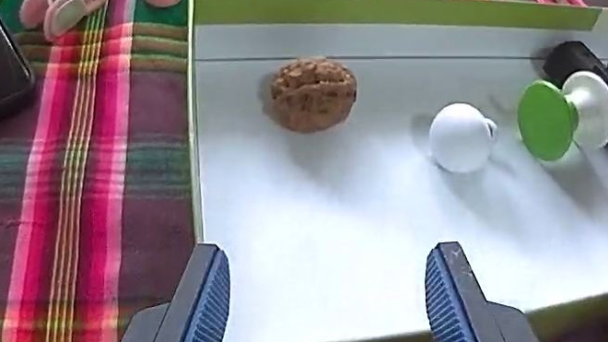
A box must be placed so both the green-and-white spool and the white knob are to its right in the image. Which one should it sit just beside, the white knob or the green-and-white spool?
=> the white knob
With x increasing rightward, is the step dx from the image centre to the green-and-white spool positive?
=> yes
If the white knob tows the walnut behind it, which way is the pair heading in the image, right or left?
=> right
